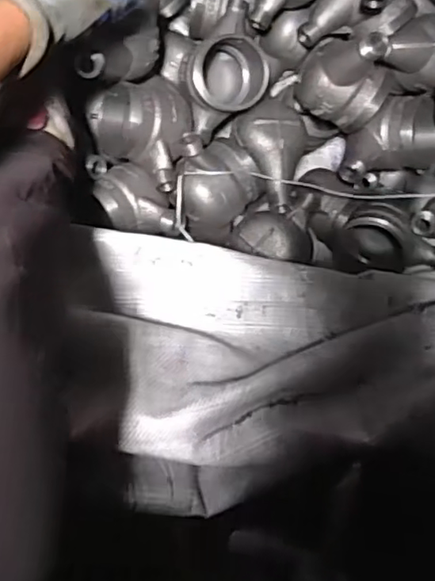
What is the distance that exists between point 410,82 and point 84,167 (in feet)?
1.201

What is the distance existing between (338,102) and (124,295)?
0.988ft

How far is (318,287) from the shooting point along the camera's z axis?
53.6cm

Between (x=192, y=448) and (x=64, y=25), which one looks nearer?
(x=64, y=25)

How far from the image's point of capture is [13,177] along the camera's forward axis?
363mm

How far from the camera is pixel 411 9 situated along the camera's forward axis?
60.9cm

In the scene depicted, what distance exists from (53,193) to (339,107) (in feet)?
1.107

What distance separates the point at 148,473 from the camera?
49.3 centimetres

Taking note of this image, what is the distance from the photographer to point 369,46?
54.9 centimetres

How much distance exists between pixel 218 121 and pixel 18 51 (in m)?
0.298

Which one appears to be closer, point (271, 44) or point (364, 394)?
point (364, 394)

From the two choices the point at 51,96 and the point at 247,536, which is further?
the point at 51,96

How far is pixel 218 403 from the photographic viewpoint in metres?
0.428

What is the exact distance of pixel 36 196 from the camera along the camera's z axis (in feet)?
1.248

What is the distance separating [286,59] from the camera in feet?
2.184

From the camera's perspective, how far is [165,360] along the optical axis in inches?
18.12

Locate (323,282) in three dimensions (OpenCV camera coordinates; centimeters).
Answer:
(9.1, -1.0, 53.7)

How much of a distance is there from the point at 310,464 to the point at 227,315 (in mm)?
139

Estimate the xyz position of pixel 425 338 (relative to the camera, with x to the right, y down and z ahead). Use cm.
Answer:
(16.1, 3.4, 49.5)

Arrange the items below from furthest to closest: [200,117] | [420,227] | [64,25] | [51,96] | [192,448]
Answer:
[420,227]
[200,117]
[51,96]
[192,448]
[64,25]

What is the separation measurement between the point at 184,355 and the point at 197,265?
9.6 centimetres

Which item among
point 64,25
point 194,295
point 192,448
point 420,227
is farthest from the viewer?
point 420,227

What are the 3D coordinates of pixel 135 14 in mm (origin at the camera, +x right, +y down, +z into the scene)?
(-76, -258, 516)
